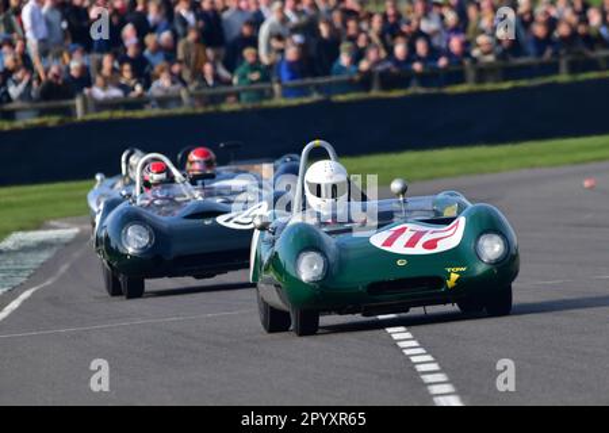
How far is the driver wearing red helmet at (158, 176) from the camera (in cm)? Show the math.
Edge pixels: (151, 162), (151, 188)
Actual size ≈ 27.7 cm
Size in the image = 188 - 162 = 26 px
Focal length ≈ 1780 px
Distance = focal length × actual size / size in the image = 1780 × 27.7 / 26 = 1896.4 cm
